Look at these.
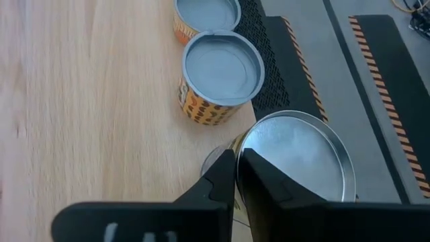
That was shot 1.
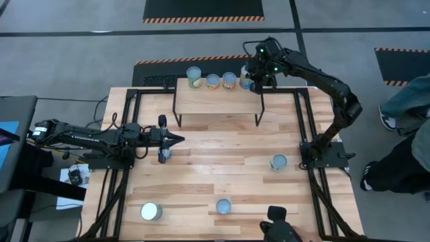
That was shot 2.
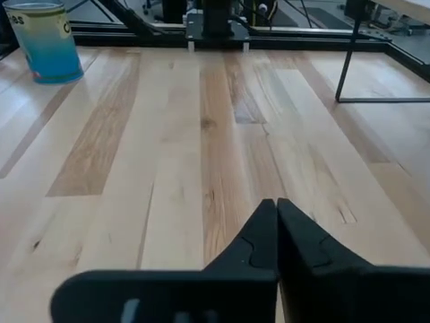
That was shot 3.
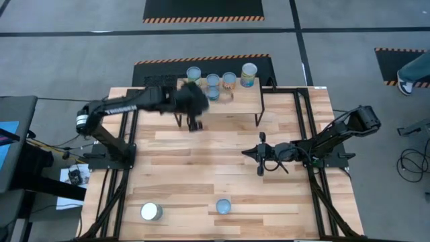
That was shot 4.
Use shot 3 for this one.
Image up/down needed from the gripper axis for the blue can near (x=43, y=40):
Up
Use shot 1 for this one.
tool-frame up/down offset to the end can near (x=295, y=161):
0.2 centimeters down
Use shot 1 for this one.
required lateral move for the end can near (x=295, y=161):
Right
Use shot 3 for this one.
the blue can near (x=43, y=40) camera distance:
37.2 centimeters
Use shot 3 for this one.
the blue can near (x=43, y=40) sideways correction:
26.9 centimeters left
